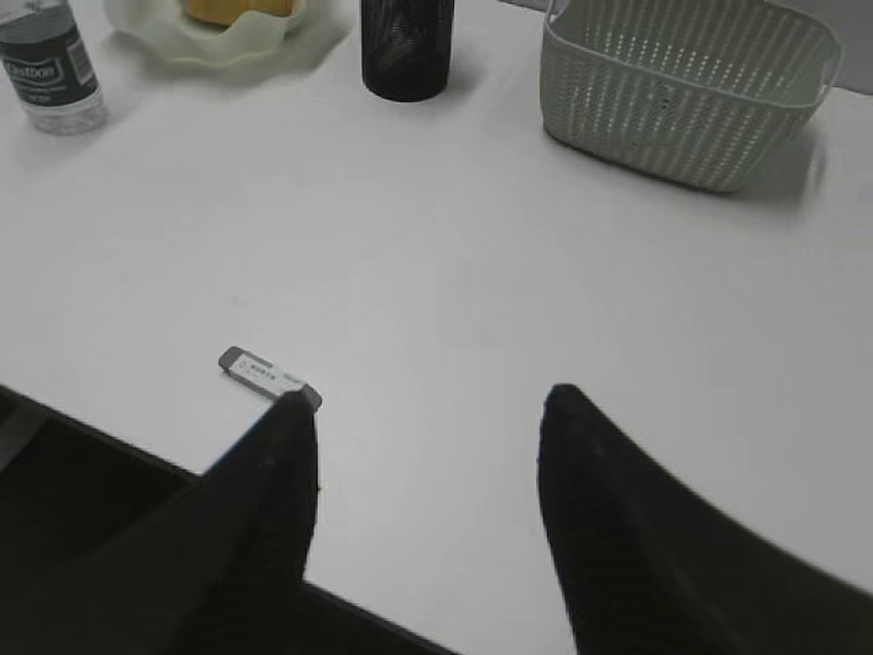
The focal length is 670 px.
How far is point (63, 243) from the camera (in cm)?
44.8
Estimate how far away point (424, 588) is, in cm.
32.3
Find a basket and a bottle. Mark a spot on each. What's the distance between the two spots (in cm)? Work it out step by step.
Basket: pixel (684, 92), depth ≈ 44.8 cm
Bottle: pixel (44, 55), depth ≈ 46.0 cm
Difference across the image ≈ 43.3 cm
Depth difference = 46.0 − 44.8 = 1.2 cm
Total distance = √(difference across the image² + depth difference²) = √(43.3² + 1.2²) = 43.3 cm
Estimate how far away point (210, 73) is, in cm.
57.0
